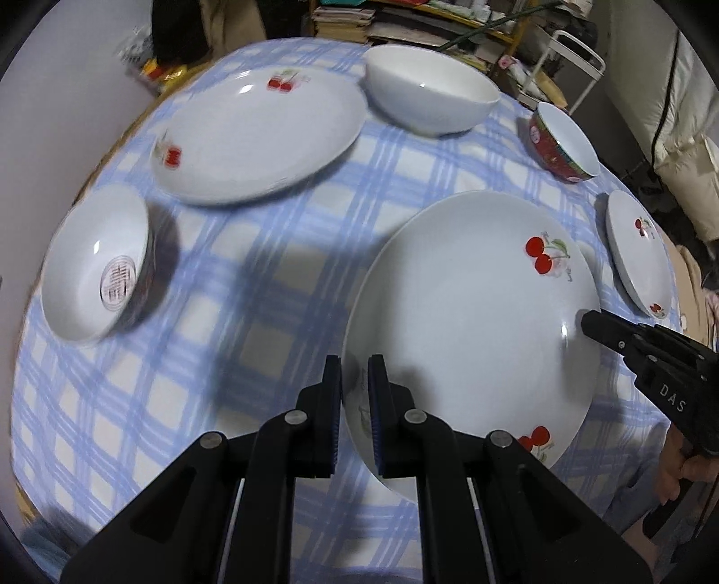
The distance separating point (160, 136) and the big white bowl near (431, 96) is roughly 234mm.
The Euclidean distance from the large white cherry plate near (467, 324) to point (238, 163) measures 207mm.
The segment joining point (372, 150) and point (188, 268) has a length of 170mm.
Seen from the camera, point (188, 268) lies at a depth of 167mm.
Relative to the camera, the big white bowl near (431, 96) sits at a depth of 174mm.
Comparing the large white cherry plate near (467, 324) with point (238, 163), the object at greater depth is point (238, 163).
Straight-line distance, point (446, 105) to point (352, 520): 307mm.
